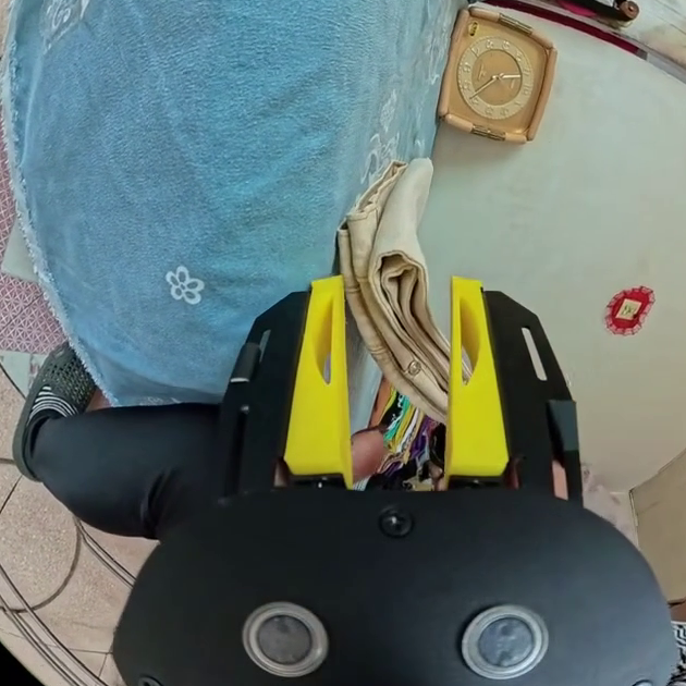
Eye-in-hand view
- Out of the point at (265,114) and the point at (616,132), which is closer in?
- the point at (265,114)
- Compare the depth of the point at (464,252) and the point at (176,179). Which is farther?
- the point at (464,252)
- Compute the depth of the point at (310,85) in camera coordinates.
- 117 mm
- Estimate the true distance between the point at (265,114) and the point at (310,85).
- 30 mm
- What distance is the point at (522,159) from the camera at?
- 869 mm
